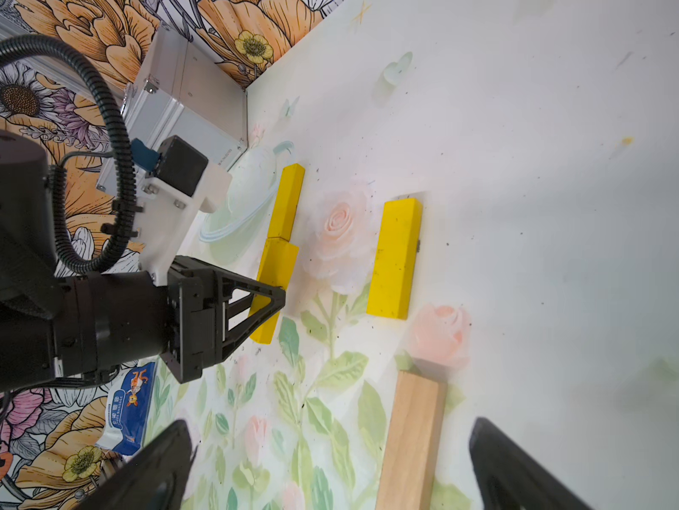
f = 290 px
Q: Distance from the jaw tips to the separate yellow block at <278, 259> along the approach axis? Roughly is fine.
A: approximately 0.20 m
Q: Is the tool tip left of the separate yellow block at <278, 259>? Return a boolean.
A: false
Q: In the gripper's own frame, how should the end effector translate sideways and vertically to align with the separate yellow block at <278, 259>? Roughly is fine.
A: left 0.05 m, then down 0.04 m
